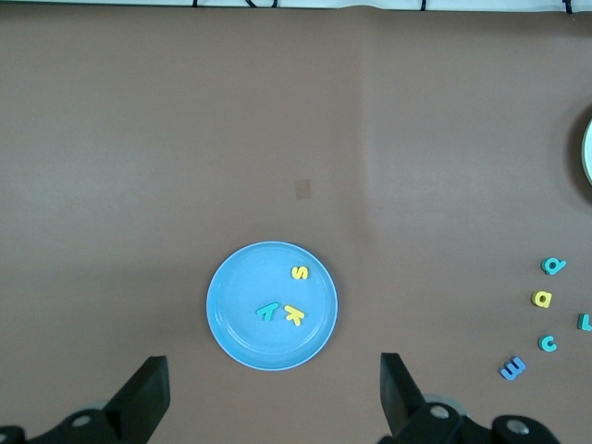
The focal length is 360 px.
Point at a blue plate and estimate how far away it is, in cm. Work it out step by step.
Position in the image: (272, 295)
Edge pixels: (206, 306), (337, 306)
Apparent size = 337 - 206 = 131 px
Real size ~ 19.9 cm
Depth = focal length * real size / apparent size = 360 * 19.9 / 131 = 54.7 cm
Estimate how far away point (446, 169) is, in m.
0.56
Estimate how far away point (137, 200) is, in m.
0.56
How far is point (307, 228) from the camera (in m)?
0.56
